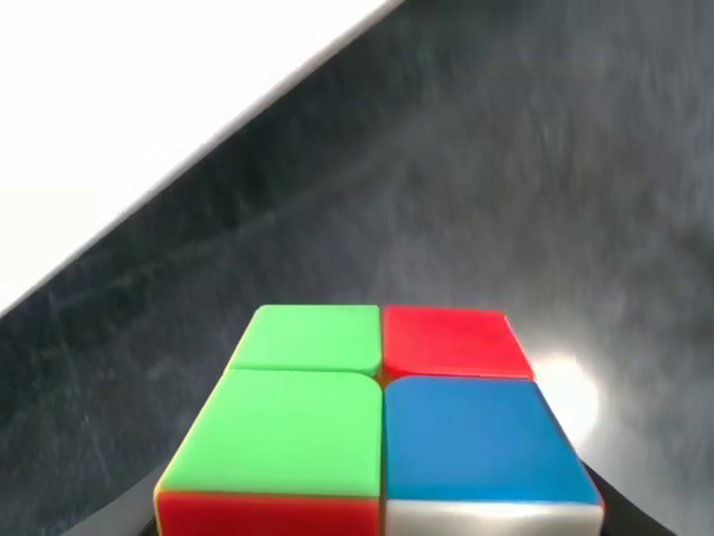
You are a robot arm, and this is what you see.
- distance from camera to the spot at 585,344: 29.5cm
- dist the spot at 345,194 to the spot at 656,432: 24.4cm
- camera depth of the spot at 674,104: 29.7cm
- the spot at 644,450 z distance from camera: 28.9cm
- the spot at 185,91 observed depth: 22.9cm
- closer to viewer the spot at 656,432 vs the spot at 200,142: the spot at 200,142
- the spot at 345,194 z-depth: 31.2cm
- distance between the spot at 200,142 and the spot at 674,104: 28.5cm
